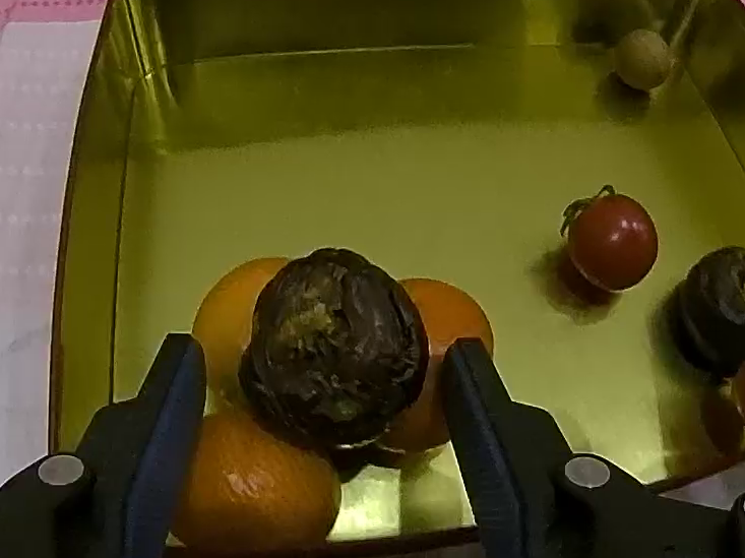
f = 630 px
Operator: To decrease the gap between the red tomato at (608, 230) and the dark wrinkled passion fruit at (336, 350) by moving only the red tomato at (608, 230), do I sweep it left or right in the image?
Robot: left
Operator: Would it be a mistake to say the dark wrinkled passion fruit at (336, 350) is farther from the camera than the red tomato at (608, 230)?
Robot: yes
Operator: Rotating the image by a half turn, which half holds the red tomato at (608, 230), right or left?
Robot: left
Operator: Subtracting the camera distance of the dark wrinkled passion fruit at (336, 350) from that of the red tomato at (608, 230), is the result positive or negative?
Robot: positive
